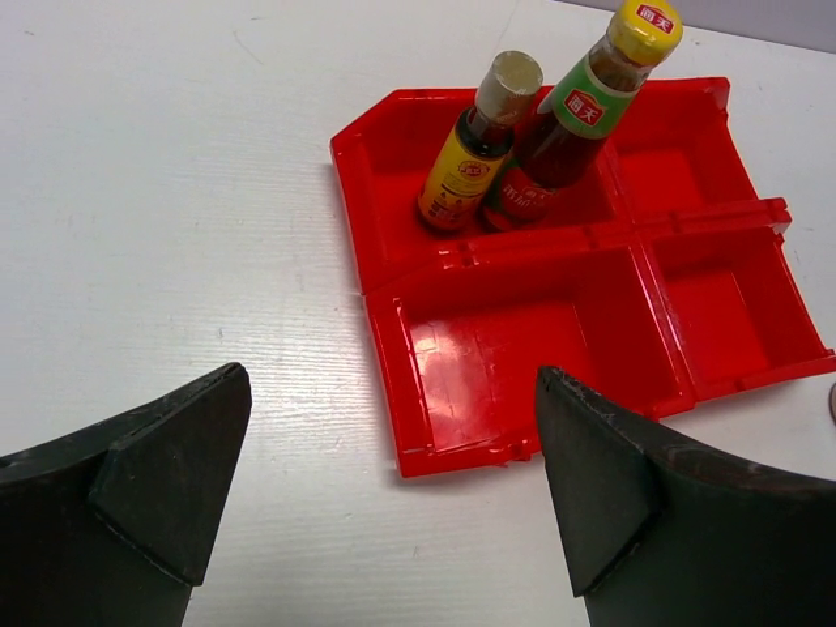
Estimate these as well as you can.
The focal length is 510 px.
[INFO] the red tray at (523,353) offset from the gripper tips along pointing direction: 14 centimeters
